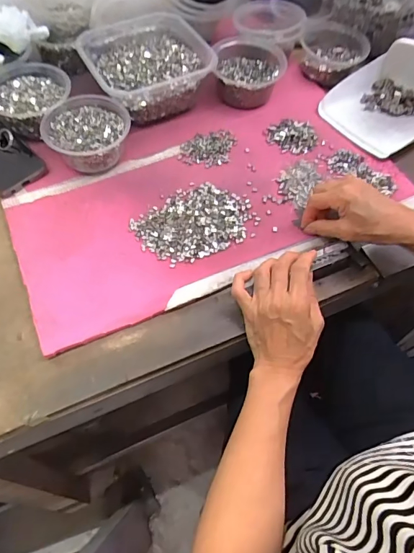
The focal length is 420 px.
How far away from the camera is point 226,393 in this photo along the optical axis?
0.990 meters

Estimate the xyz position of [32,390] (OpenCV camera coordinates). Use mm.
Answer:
(-182, 119, 442)

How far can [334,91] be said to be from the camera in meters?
0.660

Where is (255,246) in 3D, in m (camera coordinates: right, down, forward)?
(0.060, -0.037, 0.528)

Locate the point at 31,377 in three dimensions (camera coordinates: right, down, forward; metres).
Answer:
(-0.187, 0.107, 0.449)

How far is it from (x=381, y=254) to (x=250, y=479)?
12.28 inches

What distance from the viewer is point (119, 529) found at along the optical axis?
79.5 cm

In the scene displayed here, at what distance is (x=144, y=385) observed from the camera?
1.559 feet

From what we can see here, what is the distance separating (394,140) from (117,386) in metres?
0.514

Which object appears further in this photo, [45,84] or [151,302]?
[45,84]

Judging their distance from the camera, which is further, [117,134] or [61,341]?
[117,134]

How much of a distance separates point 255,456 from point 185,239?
10.05 inches

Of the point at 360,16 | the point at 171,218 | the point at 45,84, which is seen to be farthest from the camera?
the point at 360,16

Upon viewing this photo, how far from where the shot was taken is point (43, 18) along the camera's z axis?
2.164ft

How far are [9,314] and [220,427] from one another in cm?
75.7

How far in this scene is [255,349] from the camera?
1.556 ft

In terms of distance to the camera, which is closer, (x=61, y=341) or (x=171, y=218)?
(x=61, y=341)

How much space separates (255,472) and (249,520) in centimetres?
3.9

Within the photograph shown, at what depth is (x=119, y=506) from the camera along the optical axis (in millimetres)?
975

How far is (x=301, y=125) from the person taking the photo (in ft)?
2.067

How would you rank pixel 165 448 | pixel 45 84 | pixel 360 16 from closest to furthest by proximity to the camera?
pixel 45 84 → pixel 360 16 → pixel 165 448

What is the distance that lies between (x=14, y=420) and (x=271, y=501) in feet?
0.857

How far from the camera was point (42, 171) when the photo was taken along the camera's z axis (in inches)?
22.73
